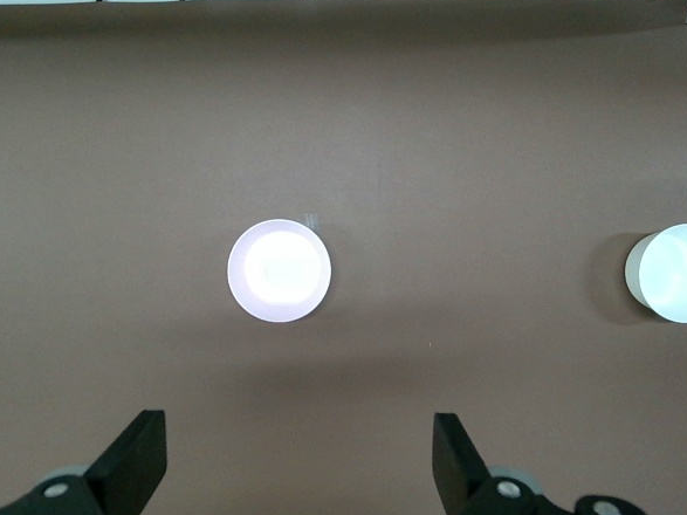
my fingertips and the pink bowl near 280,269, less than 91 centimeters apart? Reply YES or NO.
YES

